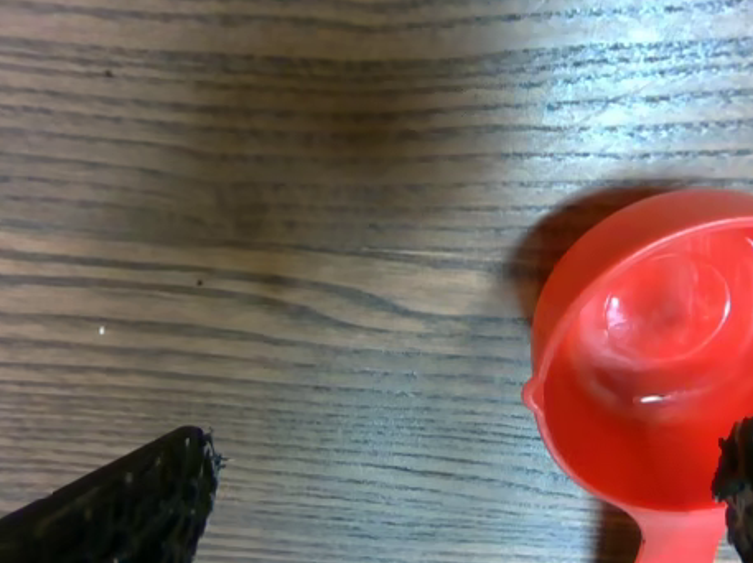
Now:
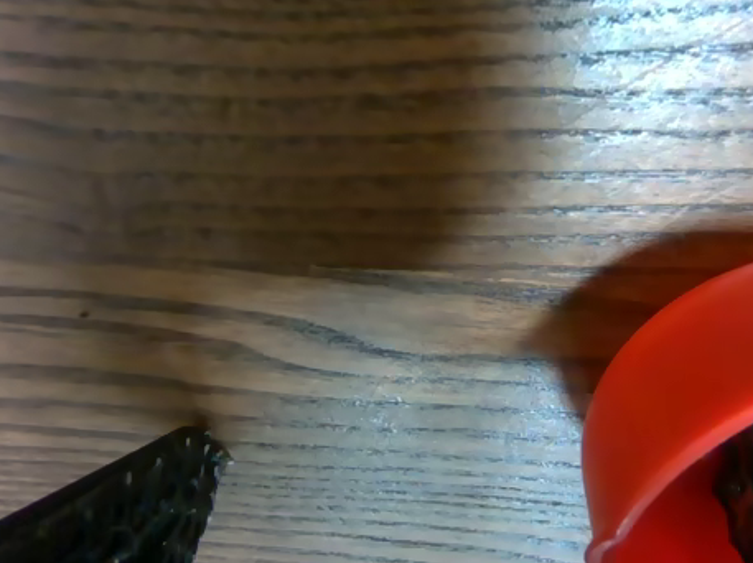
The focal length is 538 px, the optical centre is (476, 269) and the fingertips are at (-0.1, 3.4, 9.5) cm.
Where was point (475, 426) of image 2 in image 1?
[476, 372]
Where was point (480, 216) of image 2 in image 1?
[480, 212]
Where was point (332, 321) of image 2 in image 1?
[374, 289]
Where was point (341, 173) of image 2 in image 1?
[385, 182]
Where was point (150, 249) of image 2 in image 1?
[251, 236]
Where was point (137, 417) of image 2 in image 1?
[228, 364]
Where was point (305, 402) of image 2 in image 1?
[352, 353]
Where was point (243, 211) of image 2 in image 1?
[317, 209]
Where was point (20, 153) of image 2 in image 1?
[171, 170]
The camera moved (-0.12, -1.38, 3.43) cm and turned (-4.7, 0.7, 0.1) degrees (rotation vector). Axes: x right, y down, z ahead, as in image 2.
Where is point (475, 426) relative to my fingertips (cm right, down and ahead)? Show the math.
Match in image 1: (476, 372)
Lens distortion: small
Corrected for the turn = (476, 372) rotated by (4.7, -0.7, -0.1) degrees = (470, 327)
Disparity in y = 327 - 426 = -99 px
Pixels from centre = 327 - 269 = 58 px
Depth = (focal length * move down - pixels from centre * move ahead) / disparity = (538 * (-1.38) - 58 * 3.43) / (-99) = (-742.44 - 198.94) / (-99) = -941.38 / (-99) = 9.5 cm
Right of the camera = (x - centre x) * depth / focal length = (475 - 476) * 9.5 / 538 = 0.0 cm
Down from the camera = (y - centre y) * depth / focal length = (426 - 269) * 9.5 / 538 = 2.8 cm
Offset = (right, down, depth) - fingertips = (0.0, 2.8, 9.5) - (-0.1, 3.4, 9.5) = (0.1, -0.6, 0.0) cm
Would closing now pinch that exact spot? yes
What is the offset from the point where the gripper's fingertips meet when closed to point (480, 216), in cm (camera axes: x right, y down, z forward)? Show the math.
Match in image 1: (480, 212)
Lens distortion: small
Corrected for the turn = (480, 212) rotated by (4.7, -0.7, -0.1) degrees = (473, 167)
Disparity in y = 167 - 216 = -49 px
Pixels from centre = 167 - 269 = -102 px
Depth = (focal length * move down - pixels from centre * move ahead) / disparity = (538 * (-1.38) - (-102) * 3.43) / (-49) = (-742.44 - (-349.86)) / (-49) = -392.58 / (-49) = 8.0 cm
Right of the camera = (x - centre x) * depth / focal length = (480 - 476) * 8.0 / 538 = 0.1 cm
Down from the camera = (y - centre y) * depth / focal length = (216 - 269) * 8.0 / 538 = -0.8 cm
Offset = (right, down, depth) - fingertips = (0.1, -0.8, 8.0) - (-0.1, 3.4, 9.5) = (0.2, -4.2, -1.5) cm
Would closing now pinch that exact spot? no
